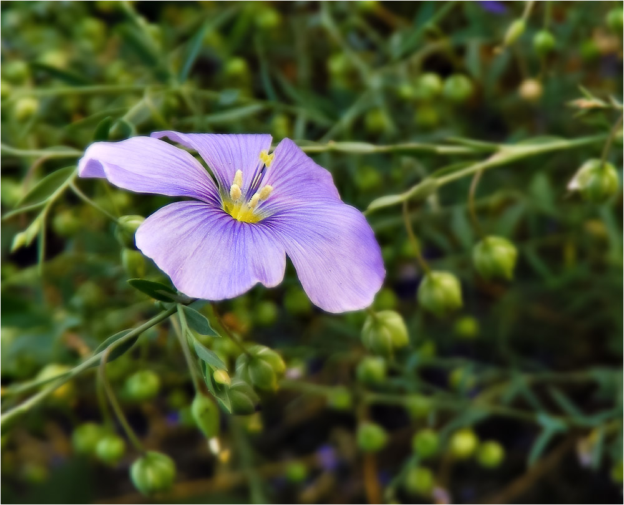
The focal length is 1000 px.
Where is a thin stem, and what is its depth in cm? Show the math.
Location: (117, 403)
Endpoints: (102, 356), (141, 452)
Apparent size = sqrt((141 - 102)**2 + (452 - 356)**2) = 104 px
True size ~ 1.2 cm
Distance = focal length * true size / apparent size = 1000 * 1.2 / 104 = 11.5 cm
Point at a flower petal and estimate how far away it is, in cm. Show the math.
Location: (210, 250)
Endpoints: (136, 230), (282, 270)
Apparent size = sqrt((282 - 136)**2 + (270 - 230)**2) = 151 px
True size ~ 1.6 cm
Distance = focal length * true size / apparent size = 1000 * 1.6 / 151 = 10.6 cm
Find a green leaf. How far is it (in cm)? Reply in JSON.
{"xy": [47, 186], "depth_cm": 12.9}
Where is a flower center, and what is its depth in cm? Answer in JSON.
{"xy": [246, 201], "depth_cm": 12.6}
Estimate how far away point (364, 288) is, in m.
0.111
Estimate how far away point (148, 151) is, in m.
0.111
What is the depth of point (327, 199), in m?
0.118
